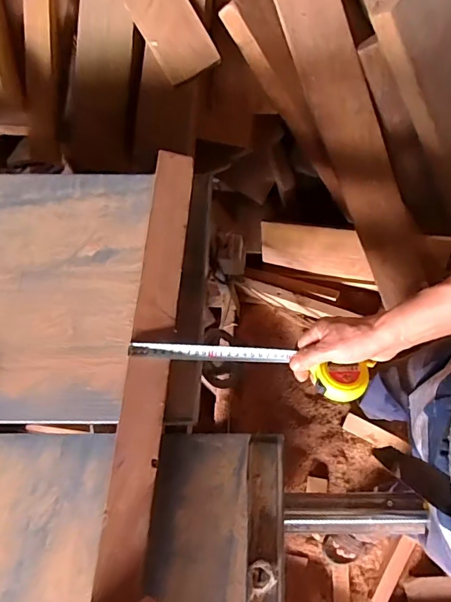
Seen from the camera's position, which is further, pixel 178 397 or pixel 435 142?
pixel 435 142

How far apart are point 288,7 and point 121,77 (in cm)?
39.9

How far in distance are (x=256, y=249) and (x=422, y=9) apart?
77.6 centimetres

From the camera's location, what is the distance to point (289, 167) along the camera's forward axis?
140.9cm

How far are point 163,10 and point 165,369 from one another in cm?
87.9

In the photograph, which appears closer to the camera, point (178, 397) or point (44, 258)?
point (178, 397)

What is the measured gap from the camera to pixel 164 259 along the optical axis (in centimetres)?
58.8

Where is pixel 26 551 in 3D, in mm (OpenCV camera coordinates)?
(-243, 317, 588)

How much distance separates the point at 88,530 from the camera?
0.605 m

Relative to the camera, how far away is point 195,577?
22.20 inches

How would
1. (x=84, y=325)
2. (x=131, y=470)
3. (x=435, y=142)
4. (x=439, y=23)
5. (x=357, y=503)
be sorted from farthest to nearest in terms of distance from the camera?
(x=435, y=142) → (x=439, y=23) → (x=84, y=325) → (x=357, y=503) → (x=131, y=470)

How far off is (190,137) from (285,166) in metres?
0.386

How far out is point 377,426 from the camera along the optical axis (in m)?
1.194

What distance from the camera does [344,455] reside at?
1199mm

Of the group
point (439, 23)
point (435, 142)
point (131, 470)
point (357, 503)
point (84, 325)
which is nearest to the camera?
point (131, 470)

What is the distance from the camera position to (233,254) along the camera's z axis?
95.4 centimetres

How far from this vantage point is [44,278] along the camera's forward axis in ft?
2.376

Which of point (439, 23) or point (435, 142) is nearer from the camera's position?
point (439, 23)

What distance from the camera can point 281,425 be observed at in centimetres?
128.9

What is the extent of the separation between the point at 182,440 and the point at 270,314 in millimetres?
810

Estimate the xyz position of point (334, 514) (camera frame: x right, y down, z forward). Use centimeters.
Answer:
(15.7, 30.2, 59.4)

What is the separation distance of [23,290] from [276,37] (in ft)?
2.584

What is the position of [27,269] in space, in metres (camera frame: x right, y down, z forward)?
(-0.293, -0.044, 0.732)
